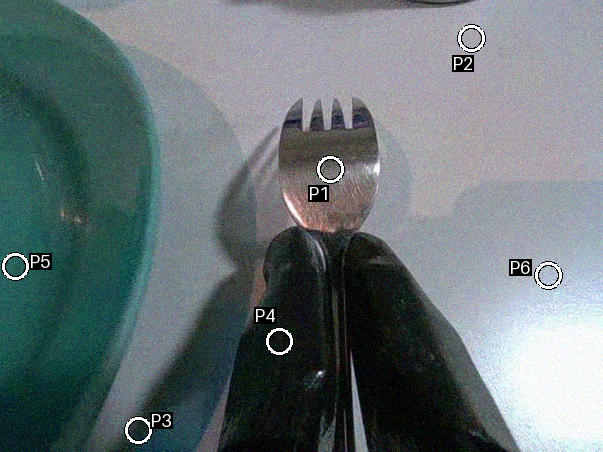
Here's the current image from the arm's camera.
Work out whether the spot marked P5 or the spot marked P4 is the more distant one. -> The spot marked P5
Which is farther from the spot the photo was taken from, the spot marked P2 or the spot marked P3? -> The spot marked P2
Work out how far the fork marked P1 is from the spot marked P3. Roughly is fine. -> 3 in
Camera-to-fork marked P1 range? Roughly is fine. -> 4 in
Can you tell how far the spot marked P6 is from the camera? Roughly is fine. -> 4 in
